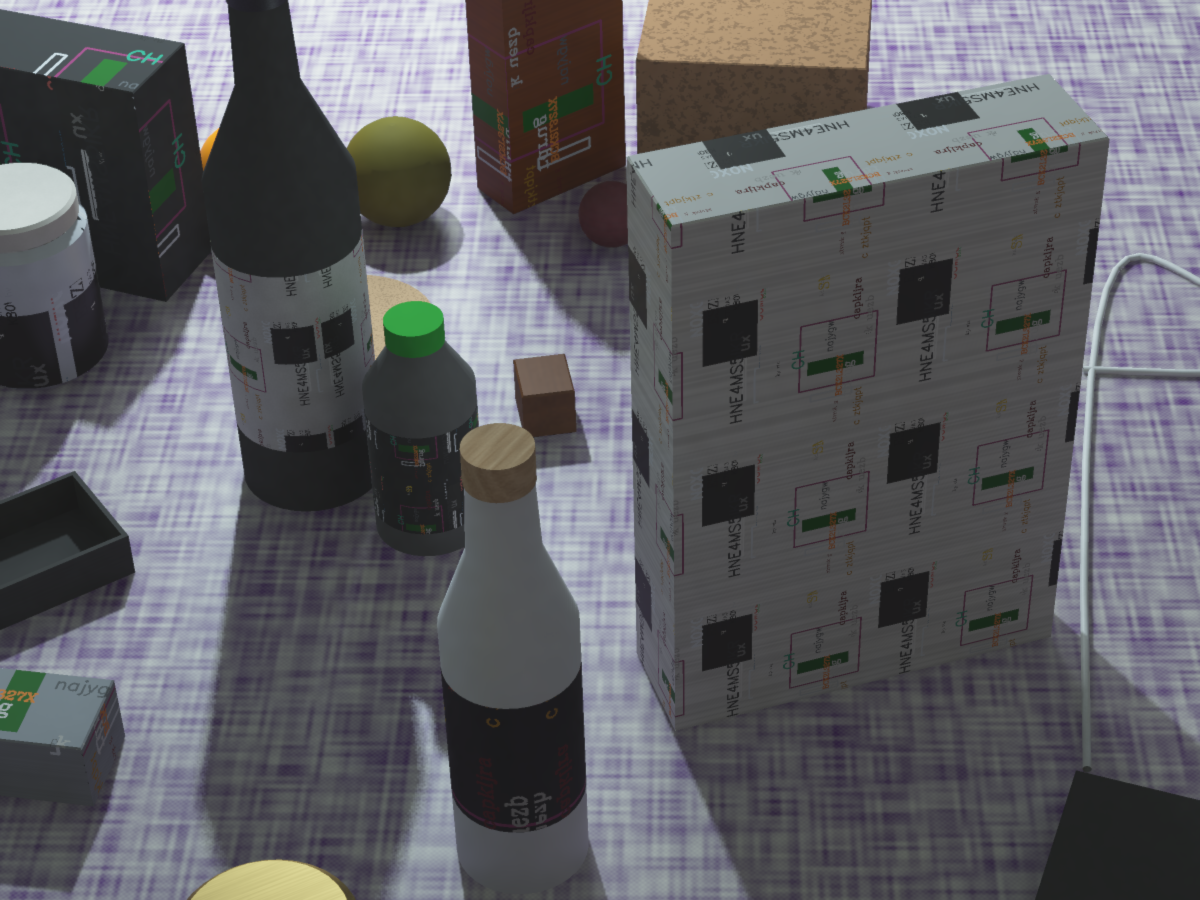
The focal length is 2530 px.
Operator: Determine the distance from the bottle at 418,432 to the spot at 1137,712. Use m. Digits only.
Robot: 0.37
Operator: Determine the distance from the box at 747,66 to the block at 545,395. Use m. Digits only.
Robot: 0.28
Operator: Determine the distance from the spot at 991,450 to the spot at 50,637. Use m. Digits only.
Robot: 0.48
